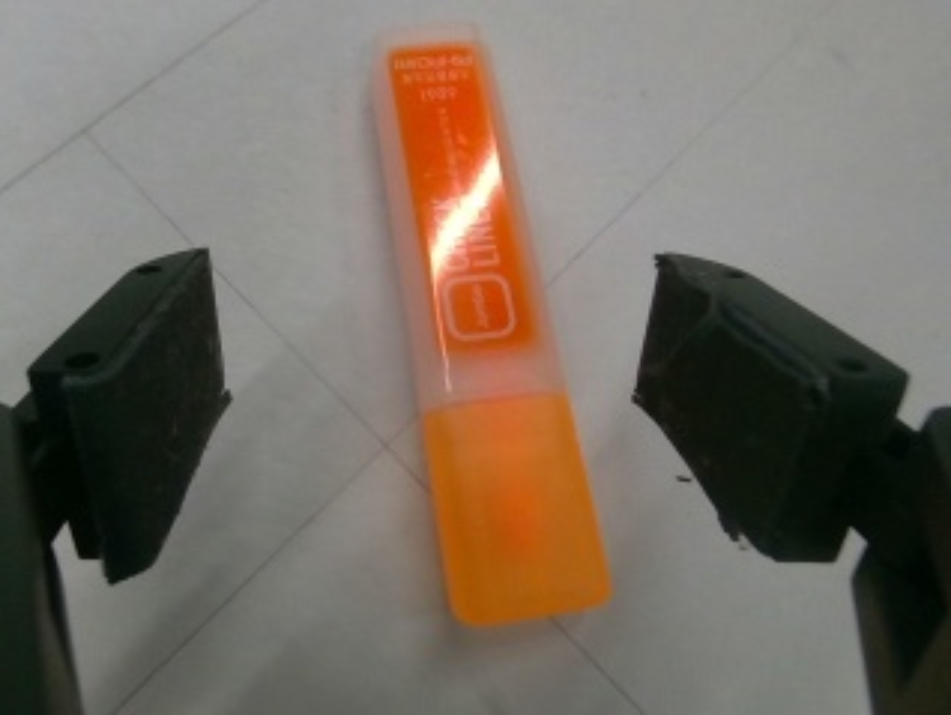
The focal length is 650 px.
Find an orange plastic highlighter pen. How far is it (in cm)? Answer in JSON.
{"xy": [488, 342], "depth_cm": 11.3}
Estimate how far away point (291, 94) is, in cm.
14.3
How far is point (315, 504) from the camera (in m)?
0.122
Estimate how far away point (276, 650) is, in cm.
11.5
